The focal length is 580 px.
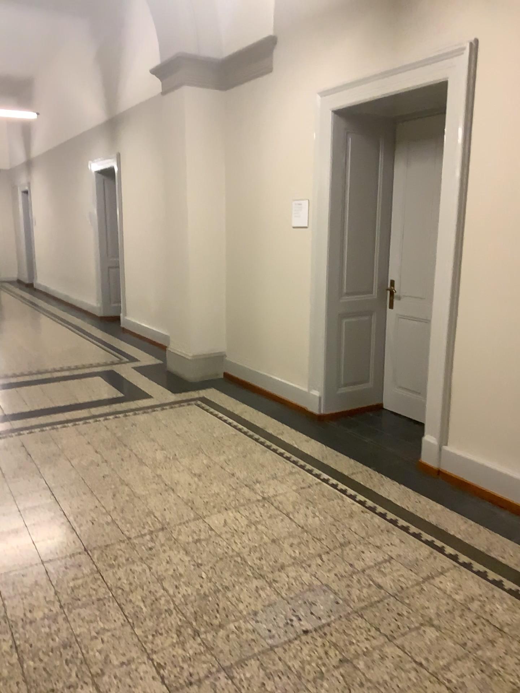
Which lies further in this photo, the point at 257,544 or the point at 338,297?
the point at 338,297

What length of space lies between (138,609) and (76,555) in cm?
52

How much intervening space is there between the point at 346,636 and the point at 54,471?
2140 mm

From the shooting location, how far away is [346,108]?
162 inches

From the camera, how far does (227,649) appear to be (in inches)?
82.6

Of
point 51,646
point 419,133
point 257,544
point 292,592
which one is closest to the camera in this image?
point 51,646

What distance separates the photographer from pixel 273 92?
192 inches

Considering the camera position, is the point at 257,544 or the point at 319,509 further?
the point at 319,509

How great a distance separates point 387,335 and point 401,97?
1.84 metres

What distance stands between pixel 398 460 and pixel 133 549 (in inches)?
72.5

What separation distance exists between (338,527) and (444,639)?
849 mm

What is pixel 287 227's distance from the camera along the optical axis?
15.6 feet

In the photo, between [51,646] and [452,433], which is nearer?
[51,646]

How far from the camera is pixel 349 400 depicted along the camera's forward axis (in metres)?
4.73

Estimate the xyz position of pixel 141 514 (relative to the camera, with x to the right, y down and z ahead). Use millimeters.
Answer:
(-624, 928, 3049)

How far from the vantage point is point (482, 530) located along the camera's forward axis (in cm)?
291

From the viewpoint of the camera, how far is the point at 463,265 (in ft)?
10.8

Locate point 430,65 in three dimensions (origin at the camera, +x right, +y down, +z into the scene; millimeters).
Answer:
(991, -1581, 3330)

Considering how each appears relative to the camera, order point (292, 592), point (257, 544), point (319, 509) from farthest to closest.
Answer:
point (319, 509) → point (257, 544) → point (292, 592)

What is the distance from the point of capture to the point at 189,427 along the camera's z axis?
14.4ft

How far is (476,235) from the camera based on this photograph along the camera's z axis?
10.6 feet

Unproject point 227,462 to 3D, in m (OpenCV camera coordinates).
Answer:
(-0.20, 0.81, 3.75)

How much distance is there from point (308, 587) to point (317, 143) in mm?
3121
